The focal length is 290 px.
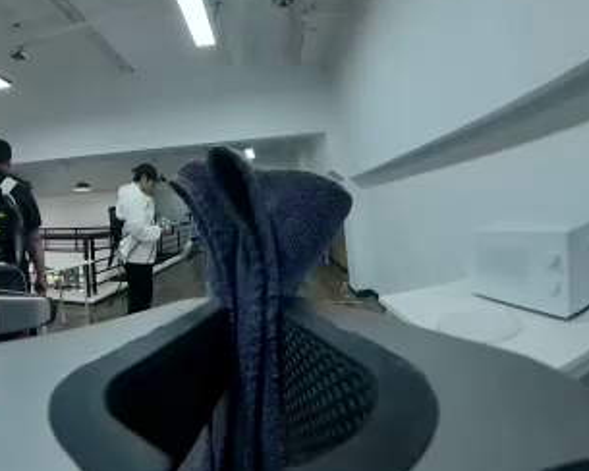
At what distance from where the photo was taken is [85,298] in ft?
10.497

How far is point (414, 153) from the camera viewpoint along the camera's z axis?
2046 millimetres

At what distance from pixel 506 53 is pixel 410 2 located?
884 mm

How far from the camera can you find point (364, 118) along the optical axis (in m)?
2.722

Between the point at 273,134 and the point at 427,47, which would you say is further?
the point at 273,134

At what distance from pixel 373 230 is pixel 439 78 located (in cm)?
221.5

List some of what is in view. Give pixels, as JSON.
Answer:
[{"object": "microwave", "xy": [545, 265]}]

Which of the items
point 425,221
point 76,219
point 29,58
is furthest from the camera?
point 76,219

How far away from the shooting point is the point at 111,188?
186.55 inches

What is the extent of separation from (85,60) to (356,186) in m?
4.137

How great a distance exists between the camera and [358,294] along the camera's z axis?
379.3cm

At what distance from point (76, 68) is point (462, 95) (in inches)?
185.68

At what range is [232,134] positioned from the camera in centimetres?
354.8

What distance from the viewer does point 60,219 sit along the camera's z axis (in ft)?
15.251

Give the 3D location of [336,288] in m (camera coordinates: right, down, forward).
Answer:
(0.600, 0.757, 4.287)

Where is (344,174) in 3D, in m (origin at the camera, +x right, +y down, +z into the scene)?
(0.651, -0.755, 3.689)

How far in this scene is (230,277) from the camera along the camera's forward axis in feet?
0.327

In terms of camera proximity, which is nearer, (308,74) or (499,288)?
(499,288)
